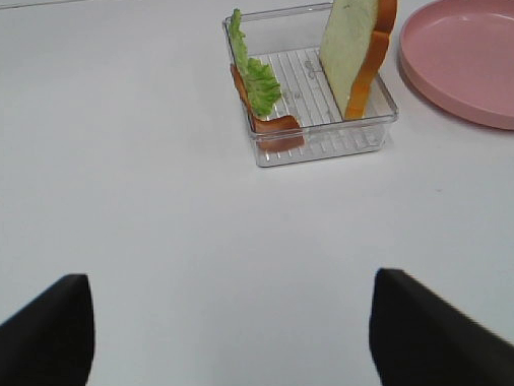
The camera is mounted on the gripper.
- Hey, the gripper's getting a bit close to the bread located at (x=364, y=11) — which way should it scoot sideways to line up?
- right
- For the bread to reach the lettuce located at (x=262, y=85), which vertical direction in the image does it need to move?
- down
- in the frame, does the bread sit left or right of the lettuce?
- right
